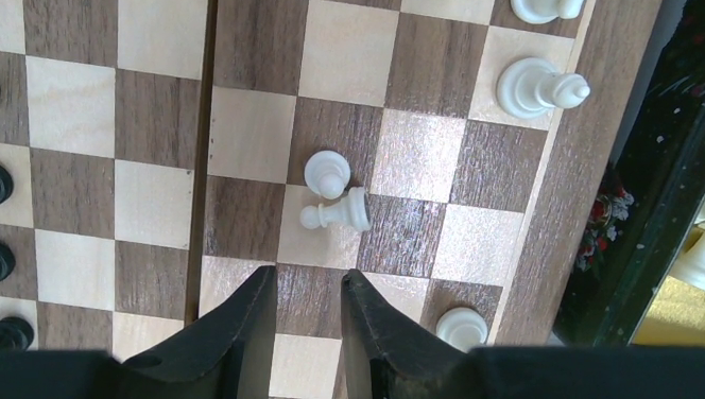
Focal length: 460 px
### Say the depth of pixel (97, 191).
roughly 15.8 centimeters

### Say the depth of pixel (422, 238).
roughly 17.5 centimeters

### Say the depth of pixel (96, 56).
roughly 14.6 centimeters

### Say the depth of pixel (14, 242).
roughly 16.0 centimeters

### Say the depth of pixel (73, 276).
roughly 16.6 centimeters

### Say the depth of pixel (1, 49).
roughly 14.2 centimeters

